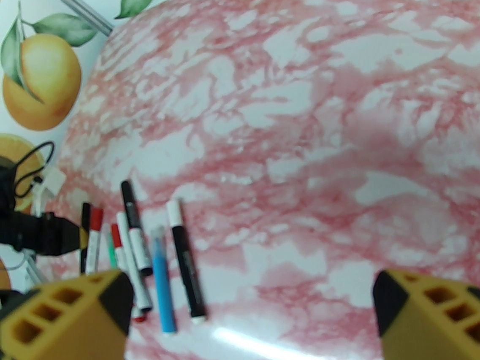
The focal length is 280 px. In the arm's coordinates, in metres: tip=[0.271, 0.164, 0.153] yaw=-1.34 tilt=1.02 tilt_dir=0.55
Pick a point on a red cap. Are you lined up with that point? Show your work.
Red cap: at (96, 215)
Going straight down, the gripper lands at: (340, 284)
Offset right in the picture ≈ -0.353 m
Offset up in the picture ≈ 0.093 m
Picture right, in the arm's axes = (cos(yaw), sin(yaw)) = (cos(-1.34), sin(-1.34)) = (0.229, -0.973)
Picture up, in the arm's axes = (-sin(yaw), cos(yaw)) = (0.973, 0.229)
Move = offset right × picture right + offset up × picture up = -0.353 × (0.229, -0.973) + 0.093 × (0.973, 0.229) = (0.010, 0.365) m
Target = tip + move = (0.271, 0.164) + (0.010, 0.365) = (0.281, 0.529) m
Distance to move = √(0.010² + 0.365²) = 0.365 m
Lined up (within 0.02 m)? 0.365 ≥ 0.02, so no
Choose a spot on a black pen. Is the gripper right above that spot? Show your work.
Black pen: at (197, 312)
Going straight down, the gripper lands at: (340, 284)
Offset right in the picture ≈ -0.142 m
Offset up in the picture ≈ -0.027 m
Picture right, in the arm's axes = (cos(yaw), sin(yaw)) = (cos(-1.34), sin(-1.34)) = (0.229, -0.973)
Picture up, in the arm's axes = (-sin(yaw), cos(yaw)) = (0.973, 0.229)
Move = offset right × picture right + offset up × picture up = -0.142 × (0.229, -0.973) + (-0.027) × (0.973, 0.229) = (-0.059, 0.132) m
Target = tip + move = (0.271, 0.164) + (-0.059, 0.132) = (0.212, 0.296) m
Distance to move = √((-0.059)² + 0.132²) = 0.145 m
Lined up (within 0.02 m)? 0.145 ≥ 0.02, so no
